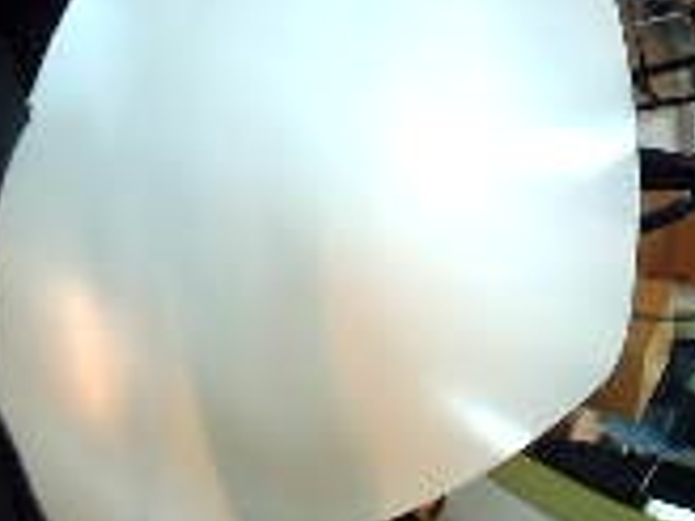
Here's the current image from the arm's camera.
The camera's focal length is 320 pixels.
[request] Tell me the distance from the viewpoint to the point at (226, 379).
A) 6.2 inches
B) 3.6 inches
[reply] A
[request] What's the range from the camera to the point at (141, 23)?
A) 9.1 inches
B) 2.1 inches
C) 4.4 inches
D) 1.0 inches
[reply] C
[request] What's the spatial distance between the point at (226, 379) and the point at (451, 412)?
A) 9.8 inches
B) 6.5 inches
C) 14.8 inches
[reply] B
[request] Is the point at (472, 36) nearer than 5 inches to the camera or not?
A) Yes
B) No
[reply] B
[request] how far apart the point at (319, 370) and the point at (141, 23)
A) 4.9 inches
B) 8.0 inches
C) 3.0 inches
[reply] B
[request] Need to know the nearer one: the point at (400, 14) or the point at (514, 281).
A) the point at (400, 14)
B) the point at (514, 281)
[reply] A
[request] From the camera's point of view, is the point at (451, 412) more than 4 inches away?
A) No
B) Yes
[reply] B
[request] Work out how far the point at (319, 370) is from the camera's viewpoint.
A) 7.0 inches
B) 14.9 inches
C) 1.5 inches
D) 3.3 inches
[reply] A
